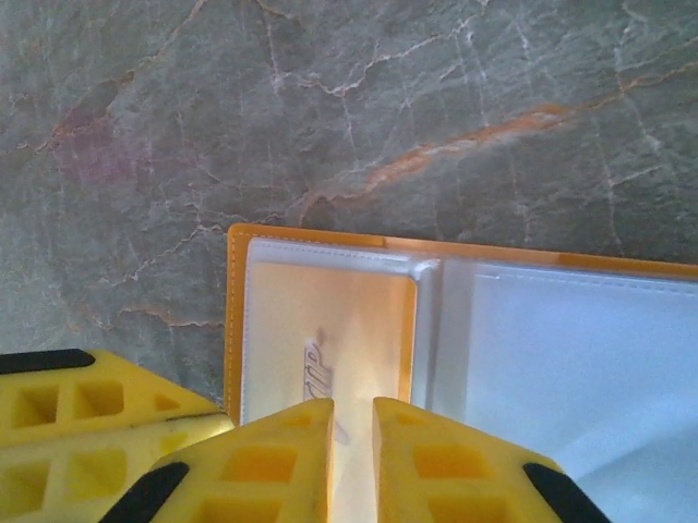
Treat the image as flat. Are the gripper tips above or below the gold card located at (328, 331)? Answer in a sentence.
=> The gripper tips appear below the gold card located at (328, 331) in the image.
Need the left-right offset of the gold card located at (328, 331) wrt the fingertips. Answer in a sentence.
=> The lateral move that lines the hand up with the gold card located at (328, 331) is 0.8 cm to the left.
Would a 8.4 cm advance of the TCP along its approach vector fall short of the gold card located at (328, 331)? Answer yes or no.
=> No
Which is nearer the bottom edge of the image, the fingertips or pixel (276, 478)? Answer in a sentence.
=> Pixel (276, 478) is nearer the bottom of the image than the fingertips.
